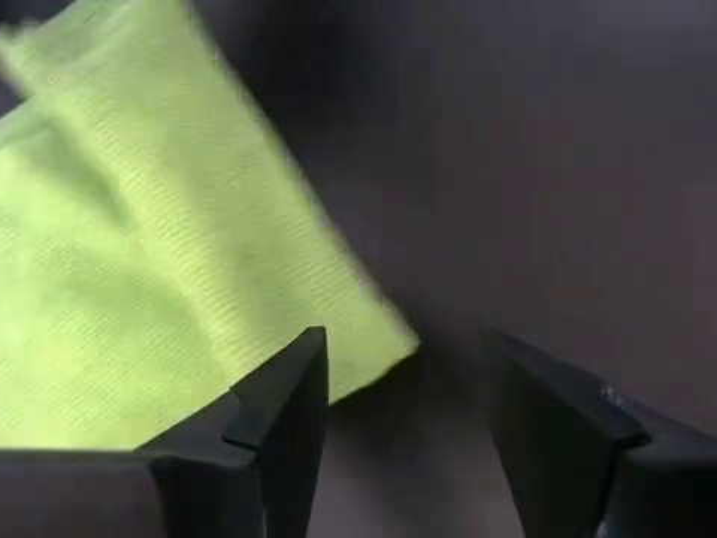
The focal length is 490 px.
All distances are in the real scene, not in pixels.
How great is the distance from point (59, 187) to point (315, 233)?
0.289ft

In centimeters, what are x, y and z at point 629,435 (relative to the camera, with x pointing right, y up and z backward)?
(3.5, -2.1, -6.1)

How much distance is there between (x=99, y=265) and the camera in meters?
0.161

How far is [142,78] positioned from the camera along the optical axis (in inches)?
5.91

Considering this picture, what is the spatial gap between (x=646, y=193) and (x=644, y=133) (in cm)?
2.3

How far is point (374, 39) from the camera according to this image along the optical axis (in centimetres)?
18.2

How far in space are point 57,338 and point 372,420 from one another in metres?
0.109

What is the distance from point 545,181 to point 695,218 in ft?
0.181

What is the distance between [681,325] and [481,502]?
94 mm

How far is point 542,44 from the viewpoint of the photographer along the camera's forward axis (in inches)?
7.11

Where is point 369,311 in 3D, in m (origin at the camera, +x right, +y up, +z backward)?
(0.004, -0.014, -0.158)

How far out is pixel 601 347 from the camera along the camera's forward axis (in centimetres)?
16.7

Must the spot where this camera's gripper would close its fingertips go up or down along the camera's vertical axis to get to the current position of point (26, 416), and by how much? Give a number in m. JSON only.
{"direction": "down", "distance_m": 0.028}

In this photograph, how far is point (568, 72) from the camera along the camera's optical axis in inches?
7.05

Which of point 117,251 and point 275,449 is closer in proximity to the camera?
point 275,449

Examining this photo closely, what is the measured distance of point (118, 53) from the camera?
0.150 m

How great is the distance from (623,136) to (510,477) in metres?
0.141

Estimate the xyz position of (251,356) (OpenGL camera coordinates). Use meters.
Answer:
(-0.032, -0.026, -0.144)

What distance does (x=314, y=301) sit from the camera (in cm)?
15.3

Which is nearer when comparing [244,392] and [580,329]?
[244,392]

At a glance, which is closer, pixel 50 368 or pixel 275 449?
pixel 275 449

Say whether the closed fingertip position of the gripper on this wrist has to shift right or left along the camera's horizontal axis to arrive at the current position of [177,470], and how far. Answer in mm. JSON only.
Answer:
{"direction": "left", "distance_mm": 24}

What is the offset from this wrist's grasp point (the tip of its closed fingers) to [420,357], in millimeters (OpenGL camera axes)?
(10, -11, -58)

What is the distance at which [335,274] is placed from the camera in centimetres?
15.8

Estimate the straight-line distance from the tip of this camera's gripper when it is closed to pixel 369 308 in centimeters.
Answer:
5.0
